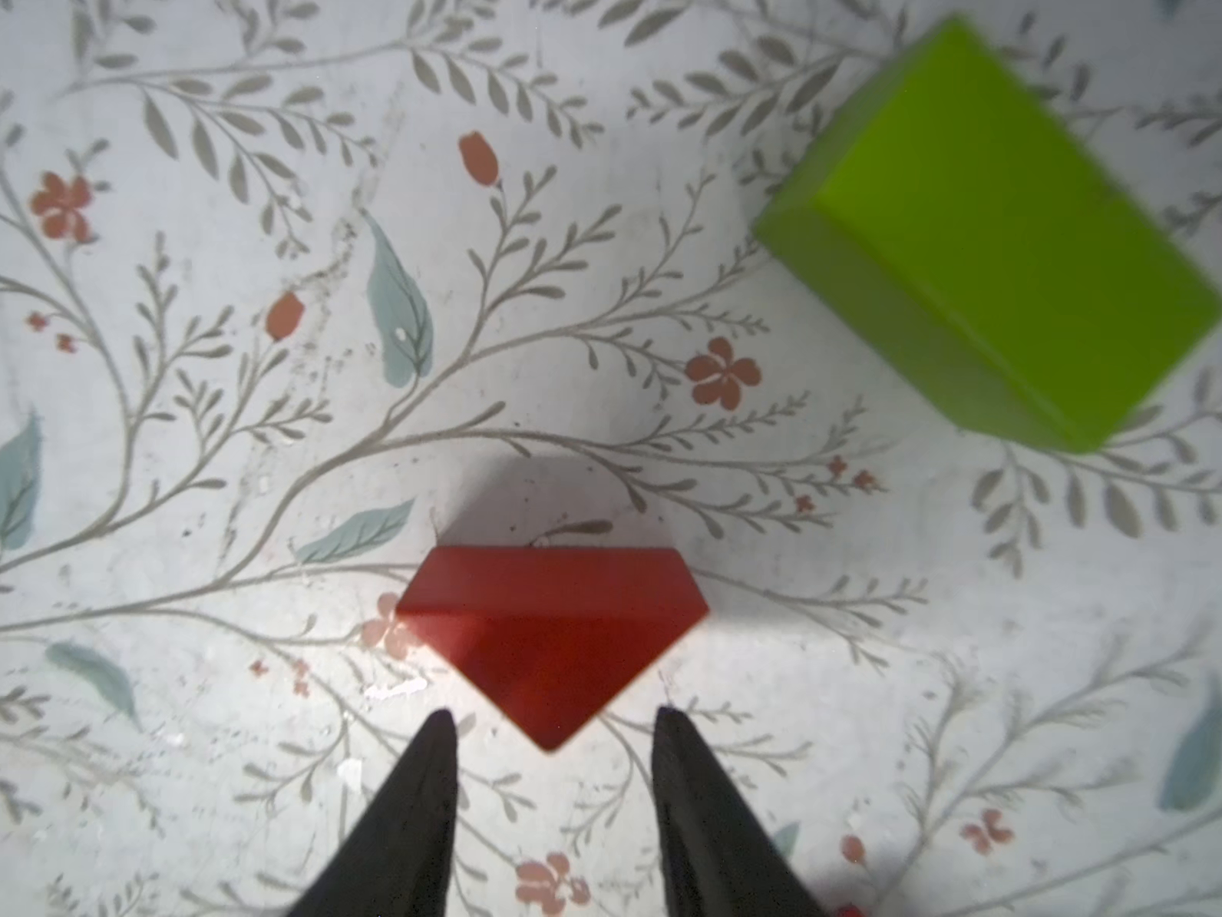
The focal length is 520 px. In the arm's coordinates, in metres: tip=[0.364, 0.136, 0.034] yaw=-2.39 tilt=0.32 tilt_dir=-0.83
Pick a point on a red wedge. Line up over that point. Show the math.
Red wedge: at (550, 643)
Where the gripper would land: (565, 742)
Offset right in the picture: about -0.003 m
Offset up in the picture: about 0.020 m
Picture right, in the arm's axes = (cos(yaw), sin(yaw)) = (cos(-2.39), sin(-2.39)) = (-0.731, -0.683)
Picture up, in the arm's axes = (-sin(yaw), cos(yaw)) = (0.683, -0.731)
Move = offset right * picture right + offset up * picture up = -0.003 * (-0.731, -0.683) + 0.020 * (0.683, -0.731) = (0.016, -0.013) m
Target = tip + move = (0.364, 0.136) + (0.016, -0.013) = (0.380, 0.123) m
Length of the move = sqrt(0.016^2 + (-0.013)^2) = 0.021 m
Lined up already (within 0.02 m)? 0.021 >= 0.02, so no
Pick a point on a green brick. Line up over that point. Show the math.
Green brick: at (989, 233)
Where the gripper would land: (565, 742)
Offset right in the picture: about 0.064 m
Offset up in the picture: about 0.084 m
Picture right, in the arm's axes = (cos(yaw), sin(yaw)) = (cos(-2.39), sin(-2.39)) = (-0.731, -0.683)
Picture up, in the arm's axes = (-sin(yaw), cos(yaw)) = (0.683, -0.731)
Move = offset right * picture right + offset up * picture up = 0.064 * (-0.731, -0.683) + 0.084 * (0.683, -0.731) = (0.011, -0.105) m
Target = tip + move = (0.364, 0.136) + (0.011, -0.105) = (0.375, 0.031) m
Length of the move = sqrt(0.011^2 + (-0.105)^2) = 0.106 m
Lined up already (within 0.02 m)? 0.106 >= 0.02, so no
